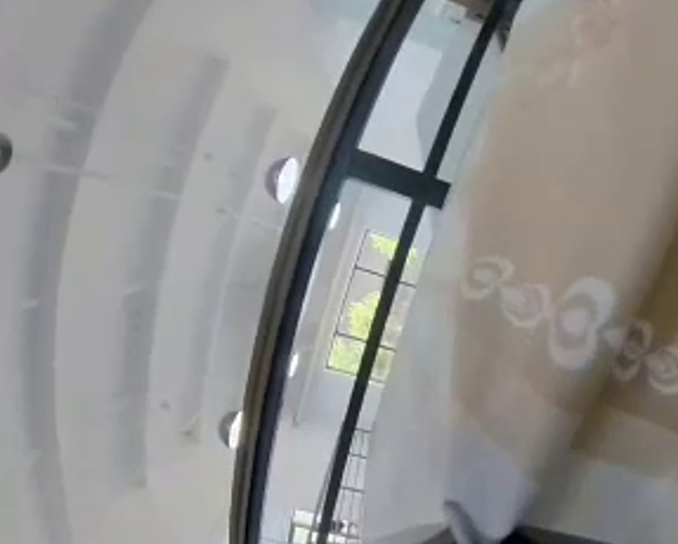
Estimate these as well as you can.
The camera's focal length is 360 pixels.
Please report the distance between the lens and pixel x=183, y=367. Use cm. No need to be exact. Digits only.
479

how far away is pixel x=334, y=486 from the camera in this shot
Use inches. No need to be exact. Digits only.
30

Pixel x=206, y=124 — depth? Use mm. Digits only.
4218

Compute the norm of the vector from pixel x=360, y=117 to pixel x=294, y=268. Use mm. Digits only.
318

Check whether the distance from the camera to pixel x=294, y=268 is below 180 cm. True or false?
True.

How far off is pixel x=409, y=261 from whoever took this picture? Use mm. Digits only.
729

